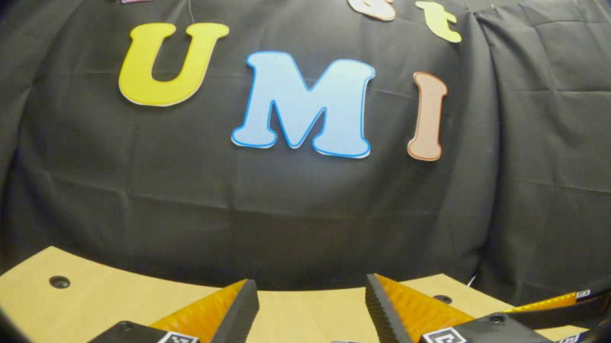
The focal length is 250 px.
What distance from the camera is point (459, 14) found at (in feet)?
2.81

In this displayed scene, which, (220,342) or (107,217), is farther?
(107,217)

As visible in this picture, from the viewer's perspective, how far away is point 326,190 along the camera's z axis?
27.72 inches

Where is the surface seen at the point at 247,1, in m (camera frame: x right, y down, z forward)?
(-0.215, -0.697, 0.656)

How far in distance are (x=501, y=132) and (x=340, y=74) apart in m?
0.78

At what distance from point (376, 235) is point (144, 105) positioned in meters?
0.87

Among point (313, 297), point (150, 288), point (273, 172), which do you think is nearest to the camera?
point (150, 288)

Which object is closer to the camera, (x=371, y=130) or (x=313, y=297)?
(x=313, y=297)

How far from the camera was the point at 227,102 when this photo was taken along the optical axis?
0.65 metres

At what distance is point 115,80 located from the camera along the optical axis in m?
0.56

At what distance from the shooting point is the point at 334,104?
711 mm

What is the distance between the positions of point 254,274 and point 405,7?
134.1cm

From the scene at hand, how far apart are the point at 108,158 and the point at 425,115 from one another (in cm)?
106.8

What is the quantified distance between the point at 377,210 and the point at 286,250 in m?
0.32

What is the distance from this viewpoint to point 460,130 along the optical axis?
82.1cm

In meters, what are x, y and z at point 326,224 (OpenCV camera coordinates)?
(0.061, 0.178, 0.702)

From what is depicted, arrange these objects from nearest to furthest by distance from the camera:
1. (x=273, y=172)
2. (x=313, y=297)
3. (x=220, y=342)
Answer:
(x=220, y=342)
(x=313, y=297)
(x=273, y=172)

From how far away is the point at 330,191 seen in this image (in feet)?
2.32

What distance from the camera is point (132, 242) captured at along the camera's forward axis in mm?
578

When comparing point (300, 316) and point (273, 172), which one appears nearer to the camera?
point (300, 316)

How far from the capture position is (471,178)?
0.83 metres

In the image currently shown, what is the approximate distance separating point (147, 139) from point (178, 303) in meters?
0.51

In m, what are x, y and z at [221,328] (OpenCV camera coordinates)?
(-0.038, 0.079, 0.082)
